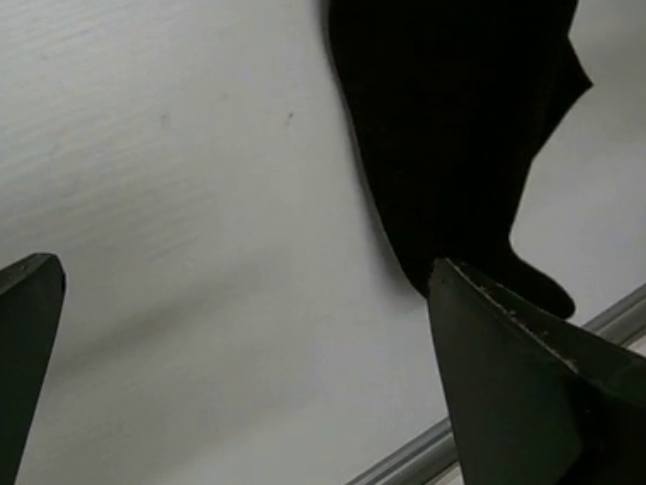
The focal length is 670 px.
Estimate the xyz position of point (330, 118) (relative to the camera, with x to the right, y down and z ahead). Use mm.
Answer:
(3, -53, 281)

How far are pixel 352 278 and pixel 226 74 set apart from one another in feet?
0.366

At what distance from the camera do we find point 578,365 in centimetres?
8.8

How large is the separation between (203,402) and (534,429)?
209 millimetres

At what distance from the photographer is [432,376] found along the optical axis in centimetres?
35.5

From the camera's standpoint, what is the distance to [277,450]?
312mm

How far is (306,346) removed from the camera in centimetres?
30.5

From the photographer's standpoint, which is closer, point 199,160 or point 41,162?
point 41,162

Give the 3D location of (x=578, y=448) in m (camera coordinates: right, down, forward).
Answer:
(0.029, 0.024, 0.081)

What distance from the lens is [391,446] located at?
1.154 feet

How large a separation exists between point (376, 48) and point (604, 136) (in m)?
0.174

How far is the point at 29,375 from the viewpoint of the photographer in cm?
12.8

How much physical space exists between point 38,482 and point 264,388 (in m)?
0.099

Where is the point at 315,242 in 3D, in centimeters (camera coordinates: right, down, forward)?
(-0.4, 0.0, 29.3)

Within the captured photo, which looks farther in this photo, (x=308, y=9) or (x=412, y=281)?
(x=412, y=281)

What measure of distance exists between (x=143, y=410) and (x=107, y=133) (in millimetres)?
113

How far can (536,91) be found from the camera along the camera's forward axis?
30.6 cm

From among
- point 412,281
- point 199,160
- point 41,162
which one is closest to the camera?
point 41,162

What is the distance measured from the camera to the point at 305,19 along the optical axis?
0.263m

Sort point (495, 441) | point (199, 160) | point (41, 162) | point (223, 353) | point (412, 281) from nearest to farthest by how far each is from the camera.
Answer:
point (495, 441) < point (41, 162) < point (199, 160) < point (223, 353) < point (412, 281)

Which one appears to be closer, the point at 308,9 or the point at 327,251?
the point at 308,9

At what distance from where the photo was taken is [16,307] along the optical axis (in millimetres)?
121

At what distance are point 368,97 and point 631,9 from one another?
184 millimetres
